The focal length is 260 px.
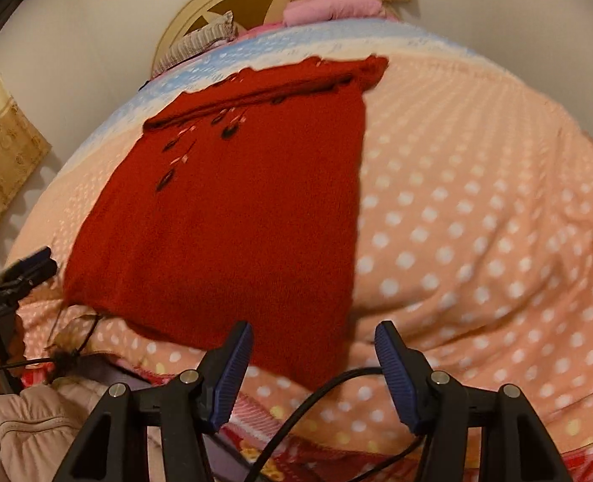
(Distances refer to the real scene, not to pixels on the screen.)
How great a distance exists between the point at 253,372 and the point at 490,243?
0.182 m

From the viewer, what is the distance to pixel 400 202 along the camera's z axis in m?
0.162

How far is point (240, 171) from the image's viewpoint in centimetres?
21.2

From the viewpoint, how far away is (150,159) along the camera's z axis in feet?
0.966

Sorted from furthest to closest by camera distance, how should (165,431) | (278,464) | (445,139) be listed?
1. (445,139)
2. (278,464)
3. (165,431)

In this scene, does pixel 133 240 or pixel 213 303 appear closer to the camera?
pixel 213 303

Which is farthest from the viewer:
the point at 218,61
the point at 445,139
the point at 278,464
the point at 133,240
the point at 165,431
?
the point at 218,61

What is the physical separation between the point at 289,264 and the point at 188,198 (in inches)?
4.66

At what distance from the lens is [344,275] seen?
15.2 cm

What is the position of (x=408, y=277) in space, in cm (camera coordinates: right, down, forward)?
(6.6, 2.1, 14.3)

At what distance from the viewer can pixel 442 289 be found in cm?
13.4

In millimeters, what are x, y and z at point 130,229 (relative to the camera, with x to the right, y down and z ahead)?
(-165, -14, 222)

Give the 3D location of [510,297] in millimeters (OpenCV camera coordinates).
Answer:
(130, 32, 117)

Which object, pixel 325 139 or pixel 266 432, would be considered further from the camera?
pixel 325 139

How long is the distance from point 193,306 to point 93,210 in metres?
0.250

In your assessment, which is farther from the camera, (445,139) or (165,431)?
(445,139)

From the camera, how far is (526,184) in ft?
0.451

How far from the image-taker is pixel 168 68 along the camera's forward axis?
1325mm

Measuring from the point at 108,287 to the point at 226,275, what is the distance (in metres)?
0.137

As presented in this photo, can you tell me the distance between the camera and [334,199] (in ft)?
0.565

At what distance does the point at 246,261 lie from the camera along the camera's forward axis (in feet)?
0.557

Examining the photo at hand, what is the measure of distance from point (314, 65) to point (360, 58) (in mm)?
86

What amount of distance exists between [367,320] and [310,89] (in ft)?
0.901
